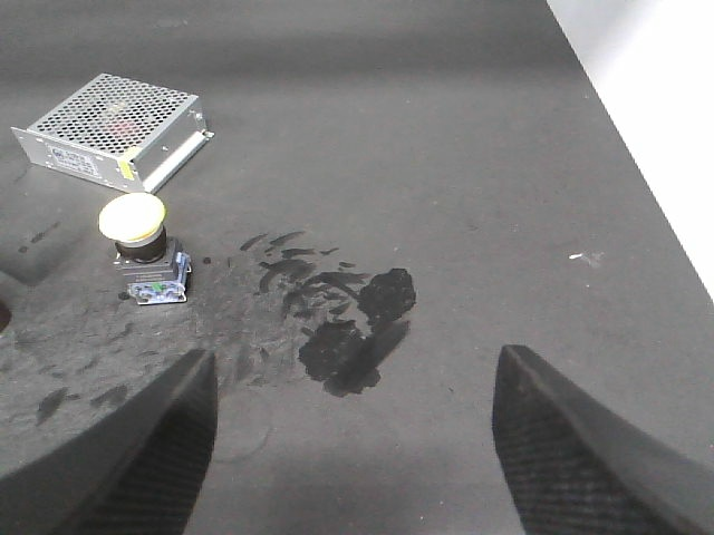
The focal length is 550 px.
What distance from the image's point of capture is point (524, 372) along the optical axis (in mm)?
102

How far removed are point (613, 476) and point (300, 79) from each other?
0.56 meters

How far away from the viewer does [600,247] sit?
41.1 cm

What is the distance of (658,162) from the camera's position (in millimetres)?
442

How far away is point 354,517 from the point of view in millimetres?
291

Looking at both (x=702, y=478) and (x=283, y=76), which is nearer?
(x=702, y=478)

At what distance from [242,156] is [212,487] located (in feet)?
0.95

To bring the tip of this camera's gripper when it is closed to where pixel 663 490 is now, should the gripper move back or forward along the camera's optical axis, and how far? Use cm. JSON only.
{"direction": "back", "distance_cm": 5.3}

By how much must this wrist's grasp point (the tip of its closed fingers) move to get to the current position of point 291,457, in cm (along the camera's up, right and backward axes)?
(-8.8, -3.7, -19.2)

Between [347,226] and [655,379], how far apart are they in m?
0.23

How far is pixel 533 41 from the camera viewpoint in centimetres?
62.0

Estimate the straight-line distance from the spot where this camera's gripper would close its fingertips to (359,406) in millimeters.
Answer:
221

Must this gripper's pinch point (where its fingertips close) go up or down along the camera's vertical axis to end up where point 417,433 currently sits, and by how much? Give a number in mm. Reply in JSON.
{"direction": "down", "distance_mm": 76}

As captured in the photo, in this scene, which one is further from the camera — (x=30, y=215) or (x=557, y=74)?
(x=557, y=74)

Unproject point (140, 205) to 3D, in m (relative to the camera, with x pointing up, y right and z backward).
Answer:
(0.028, -0.135, -0.346)

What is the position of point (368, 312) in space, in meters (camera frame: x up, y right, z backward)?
(-0.043, 0.008, -0.378)

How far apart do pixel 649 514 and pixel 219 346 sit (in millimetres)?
327

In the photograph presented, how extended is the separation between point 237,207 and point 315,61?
0.775 feet

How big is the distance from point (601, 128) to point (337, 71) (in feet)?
0.89

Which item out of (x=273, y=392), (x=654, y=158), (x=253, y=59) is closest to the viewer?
(x=273, y=392)

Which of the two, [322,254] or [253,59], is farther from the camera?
[253,59]

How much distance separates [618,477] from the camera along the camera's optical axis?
2.80 inches

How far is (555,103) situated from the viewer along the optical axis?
539 mm

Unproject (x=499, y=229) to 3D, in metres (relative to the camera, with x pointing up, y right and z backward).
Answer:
(0.016, 0.110, -0.428)

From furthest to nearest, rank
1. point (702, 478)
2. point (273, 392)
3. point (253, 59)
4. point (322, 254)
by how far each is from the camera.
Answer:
point (253, 59) > point (322, 254) > point (273, 392) > point (702, 478)

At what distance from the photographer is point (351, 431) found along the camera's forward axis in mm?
322

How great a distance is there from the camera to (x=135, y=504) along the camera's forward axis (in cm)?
7.7
